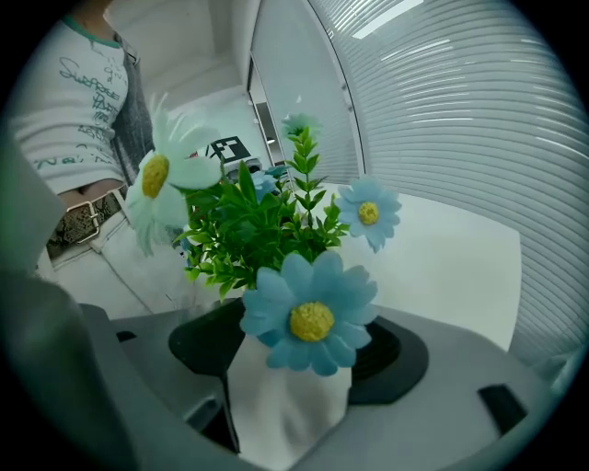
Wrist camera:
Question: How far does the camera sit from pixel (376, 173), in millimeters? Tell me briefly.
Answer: Relative to the camera, pixel (376, 173) sits at a depth of 525 millimeters.

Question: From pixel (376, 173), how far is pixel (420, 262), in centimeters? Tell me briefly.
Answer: A string stretched from pixel (376, 173) to pixel (420, 262) would measure 51.1 centimeters.

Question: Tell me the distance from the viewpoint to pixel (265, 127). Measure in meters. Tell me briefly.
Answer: Pixel (265, 127) has a depth from the camera of 1.983 meters.

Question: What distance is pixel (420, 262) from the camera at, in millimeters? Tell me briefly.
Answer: The camera sees pixel (420, 262) at a depth of 154 millimeters.

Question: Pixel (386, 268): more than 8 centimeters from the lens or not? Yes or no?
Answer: yes

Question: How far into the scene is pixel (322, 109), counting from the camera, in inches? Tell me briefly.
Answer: The distance from the camera to pixel (322, 109) is 23.6 inches.

